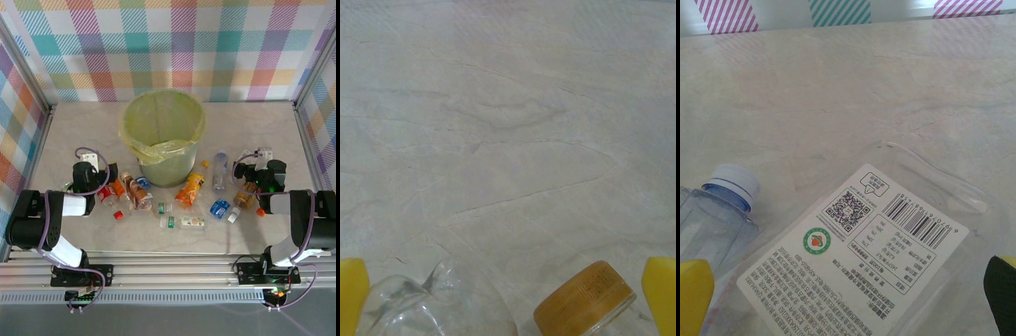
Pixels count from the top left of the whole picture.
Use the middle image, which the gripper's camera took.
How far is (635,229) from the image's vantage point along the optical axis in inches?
6.61

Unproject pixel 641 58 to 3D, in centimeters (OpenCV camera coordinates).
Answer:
(13.9, -11.4, 28.6)

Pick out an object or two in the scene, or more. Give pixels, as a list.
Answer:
- crumpled clear bottle [415, 311]
- ribbed amber cap [586, 299]

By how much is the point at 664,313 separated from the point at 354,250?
0.146 meters

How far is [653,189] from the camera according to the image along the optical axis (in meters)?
0.187

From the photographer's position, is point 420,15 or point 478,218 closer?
point 478,218

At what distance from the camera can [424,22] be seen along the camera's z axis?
0.297 m

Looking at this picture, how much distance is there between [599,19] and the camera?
331 mm

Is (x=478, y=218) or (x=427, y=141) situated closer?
(x=478, y=218)

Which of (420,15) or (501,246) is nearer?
(501,246)

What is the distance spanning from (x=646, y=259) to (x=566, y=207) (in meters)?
0.053

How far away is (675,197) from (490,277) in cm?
13.3

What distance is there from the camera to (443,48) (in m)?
0.270

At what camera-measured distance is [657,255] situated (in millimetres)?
159

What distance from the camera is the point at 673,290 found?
3.11 inches

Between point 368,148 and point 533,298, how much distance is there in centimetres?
14.4

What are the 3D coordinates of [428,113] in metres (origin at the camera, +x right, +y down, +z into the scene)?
(-0.062, -0.043, 0.214)

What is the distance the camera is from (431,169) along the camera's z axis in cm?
18.2
